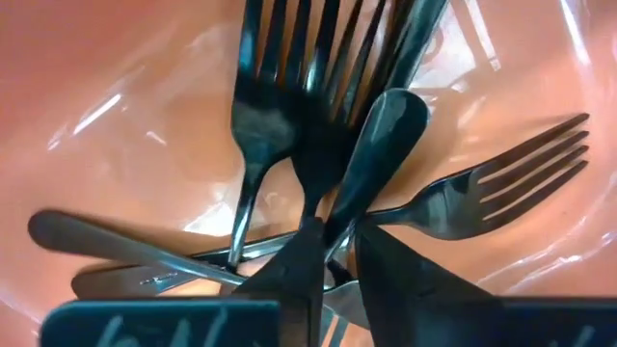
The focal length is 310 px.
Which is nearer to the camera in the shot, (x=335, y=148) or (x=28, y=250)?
(x=335, y=148)

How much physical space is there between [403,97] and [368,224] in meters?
0.04

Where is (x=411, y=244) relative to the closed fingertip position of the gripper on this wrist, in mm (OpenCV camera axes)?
(29, 7, 12)

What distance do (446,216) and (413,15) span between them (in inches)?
2.44

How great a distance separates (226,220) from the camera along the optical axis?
0.380ft

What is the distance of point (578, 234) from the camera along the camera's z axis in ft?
0.39

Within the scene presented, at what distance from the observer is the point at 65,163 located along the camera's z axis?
106 millimetres

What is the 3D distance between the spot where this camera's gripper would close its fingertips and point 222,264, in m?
0.05

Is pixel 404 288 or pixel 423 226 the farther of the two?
pixel 423 226

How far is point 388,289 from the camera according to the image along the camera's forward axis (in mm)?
71

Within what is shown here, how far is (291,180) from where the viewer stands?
104 mm

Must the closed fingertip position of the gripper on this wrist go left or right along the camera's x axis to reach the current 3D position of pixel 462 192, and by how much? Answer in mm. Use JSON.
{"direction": "right", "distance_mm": 38}

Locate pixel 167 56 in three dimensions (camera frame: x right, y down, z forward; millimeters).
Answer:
(-42, -35, 91)

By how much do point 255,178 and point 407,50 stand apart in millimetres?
60

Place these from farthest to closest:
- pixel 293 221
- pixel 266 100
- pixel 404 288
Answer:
pixel 293 221
pixel 266 100
pixel 404 288

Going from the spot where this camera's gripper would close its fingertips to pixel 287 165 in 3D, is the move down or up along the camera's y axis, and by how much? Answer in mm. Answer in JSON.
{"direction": "up", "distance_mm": 23}

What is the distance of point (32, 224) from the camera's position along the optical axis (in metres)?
0.12

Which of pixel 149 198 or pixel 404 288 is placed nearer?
pixel 404 288

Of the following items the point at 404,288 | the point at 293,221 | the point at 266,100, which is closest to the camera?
the point at 404,288

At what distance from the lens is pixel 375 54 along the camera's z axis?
89 millimetres

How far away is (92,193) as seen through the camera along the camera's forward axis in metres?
0.11

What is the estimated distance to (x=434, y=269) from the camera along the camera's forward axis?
0.07m

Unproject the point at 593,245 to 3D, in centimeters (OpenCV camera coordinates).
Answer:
(10.9, 2.6, 12.0)

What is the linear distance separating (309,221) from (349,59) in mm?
51

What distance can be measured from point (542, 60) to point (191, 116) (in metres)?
0.11

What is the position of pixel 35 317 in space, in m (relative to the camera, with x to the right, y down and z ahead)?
(-0.117, 0.060, 0.131)

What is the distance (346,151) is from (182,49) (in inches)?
2.23
